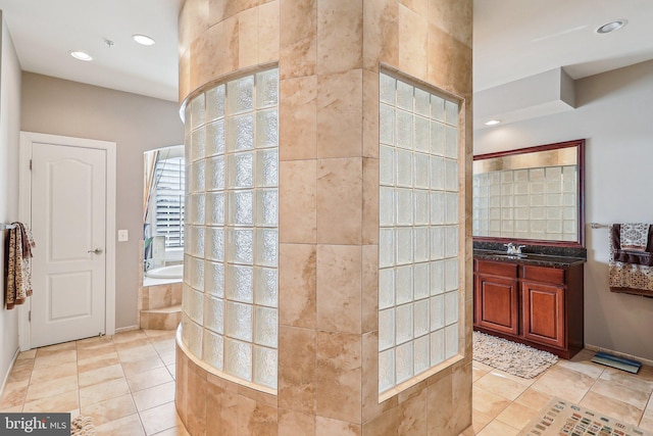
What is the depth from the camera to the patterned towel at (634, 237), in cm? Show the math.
Edge pixels: (619, 237), (648, 237)
True span parallel to the image plane ≈ 24.9 cm
Span in the image = 648 − 619 = 29 px
Focal length ≈ 350 px
Distance = focal length × true span / span in the image = 350 × 24.9 / 29 = 300.5 cm
